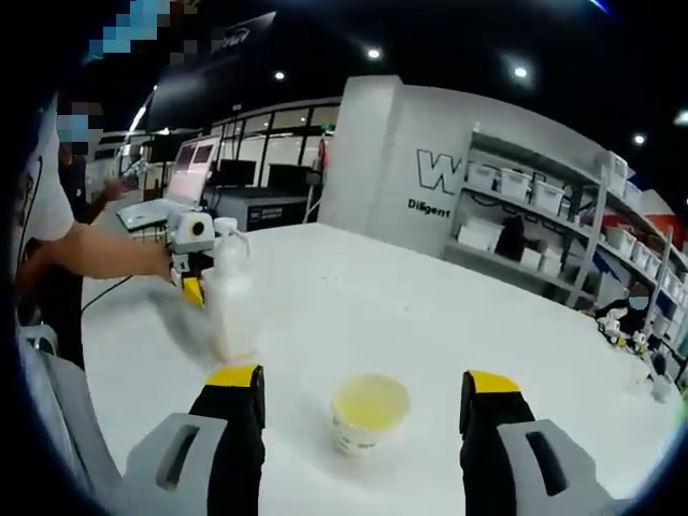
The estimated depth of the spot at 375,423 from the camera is 6 inches.
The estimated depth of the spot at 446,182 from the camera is 100 inches.
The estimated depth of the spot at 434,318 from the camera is 20 inches.
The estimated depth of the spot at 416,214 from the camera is 111 inches.
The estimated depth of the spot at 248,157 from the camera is 177 inches.
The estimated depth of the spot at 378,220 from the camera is 120 inches.
